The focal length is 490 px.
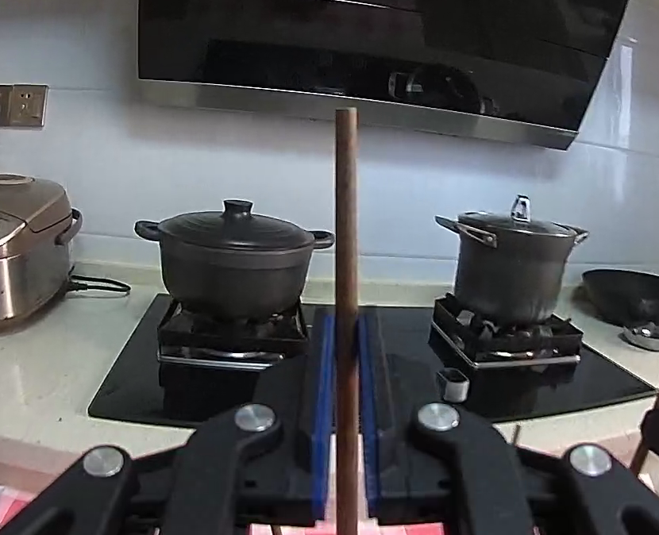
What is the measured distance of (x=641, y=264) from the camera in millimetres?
1186

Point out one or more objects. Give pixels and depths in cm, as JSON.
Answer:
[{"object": "black gas hob", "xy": [399, 336], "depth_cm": 84.8}, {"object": "steel stockpot", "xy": [512, 268], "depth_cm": 72.6}, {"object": "black casserole", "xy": [234, 256], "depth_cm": 63.3}, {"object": "wok", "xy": [635, 296], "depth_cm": 93.4}, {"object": "dark wooden chopstick", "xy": [347, 236], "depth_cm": 13.4}]

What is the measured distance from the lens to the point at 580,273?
115.5cm

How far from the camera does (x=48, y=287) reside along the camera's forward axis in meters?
0.733

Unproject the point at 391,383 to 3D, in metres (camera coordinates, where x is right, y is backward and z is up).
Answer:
(0.012, -0.094, -0.023)

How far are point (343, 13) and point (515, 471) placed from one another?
2.678ft

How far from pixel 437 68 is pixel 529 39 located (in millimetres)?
191

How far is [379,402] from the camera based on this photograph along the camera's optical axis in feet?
0.288

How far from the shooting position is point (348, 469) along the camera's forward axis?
4.66 inches

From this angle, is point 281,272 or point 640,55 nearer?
point 281,272

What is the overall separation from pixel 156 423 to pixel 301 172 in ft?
2.063

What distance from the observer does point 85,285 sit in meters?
0.888

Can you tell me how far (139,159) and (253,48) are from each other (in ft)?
1.144

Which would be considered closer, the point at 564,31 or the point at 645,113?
the point at 564,31

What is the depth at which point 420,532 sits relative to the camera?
50.3 cm

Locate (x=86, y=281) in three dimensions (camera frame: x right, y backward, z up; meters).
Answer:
(-0.492, -0.909, -0.040)

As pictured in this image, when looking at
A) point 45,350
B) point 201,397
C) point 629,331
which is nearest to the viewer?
point 201,397

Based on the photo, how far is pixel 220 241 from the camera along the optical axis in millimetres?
644
